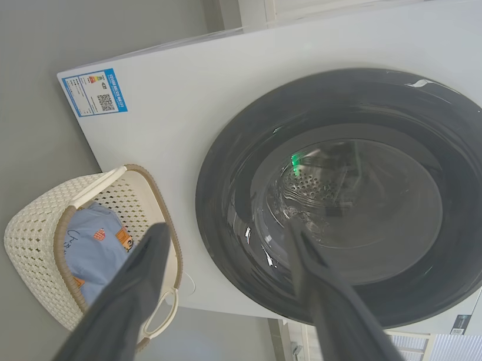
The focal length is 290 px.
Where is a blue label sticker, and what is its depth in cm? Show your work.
Pixel: (92, 87)
Edges: (90, 73), (98, 114)
Span in the image = √((98 - 90)² + (114 - 73)²) = 42 px
Physical span ≈ 6.4 cm
Distance from the camera = focal length · physical span / span in the image = 290 · 6.4 / 42 = 44.2 cm
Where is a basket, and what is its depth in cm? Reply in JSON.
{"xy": [40, 267], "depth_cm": 36.8}
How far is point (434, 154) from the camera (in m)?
0.39
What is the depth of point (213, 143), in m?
0.43
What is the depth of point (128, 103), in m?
0.46
